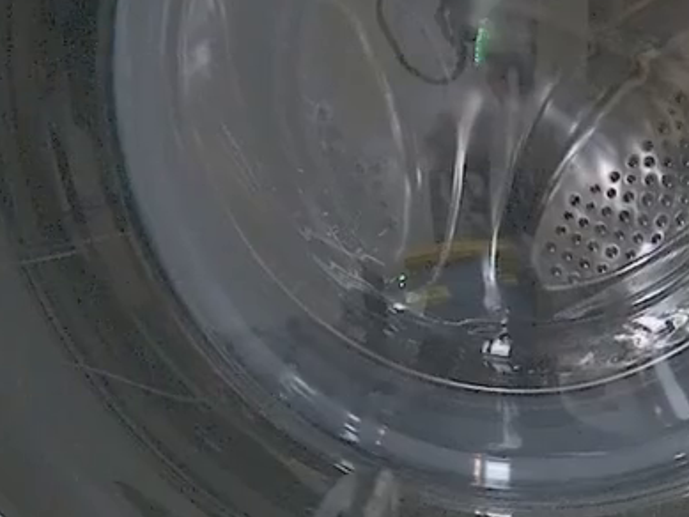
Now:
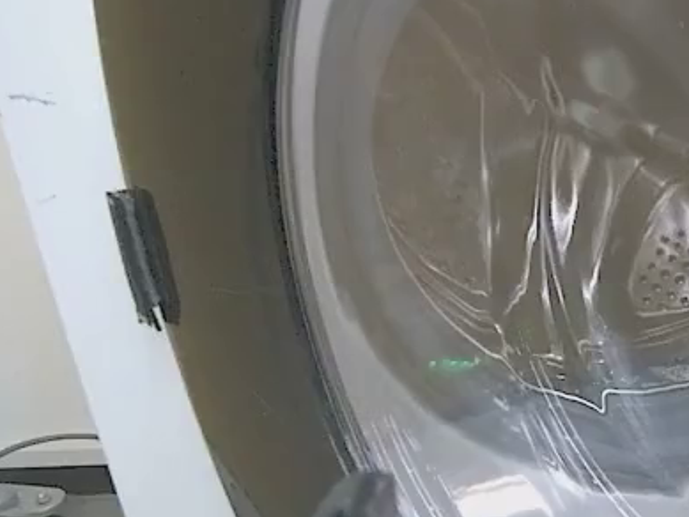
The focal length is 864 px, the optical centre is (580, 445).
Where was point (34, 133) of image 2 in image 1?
out of view
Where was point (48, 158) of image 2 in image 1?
out of view
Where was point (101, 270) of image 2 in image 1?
out of view
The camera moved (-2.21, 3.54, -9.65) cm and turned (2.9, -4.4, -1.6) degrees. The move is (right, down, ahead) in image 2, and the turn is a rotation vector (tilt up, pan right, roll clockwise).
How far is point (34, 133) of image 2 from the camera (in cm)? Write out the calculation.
In image 1: out of view, so can't triangulate
Depth by eye: about 38.6 cm
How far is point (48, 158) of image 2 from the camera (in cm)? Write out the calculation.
In image 1: out of view, so can't triangulate
Depth by eye: about 39.1 cm
